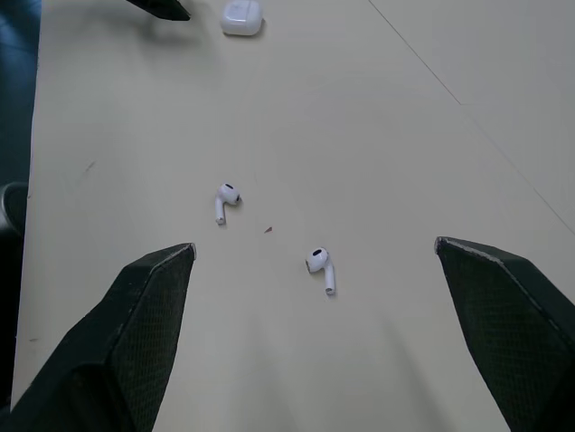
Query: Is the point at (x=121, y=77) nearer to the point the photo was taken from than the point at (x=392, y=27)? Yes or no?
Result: Yes.
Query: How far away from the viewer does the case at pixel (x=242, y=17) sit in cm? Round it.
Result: 35
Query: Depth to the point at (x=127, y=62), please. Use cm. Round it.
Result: 33
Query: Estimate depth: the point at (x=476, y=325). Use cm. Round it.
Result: 8
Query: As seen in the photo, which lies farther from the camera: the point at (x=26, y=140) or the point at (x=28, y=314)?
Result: point at (x=26, y=140)
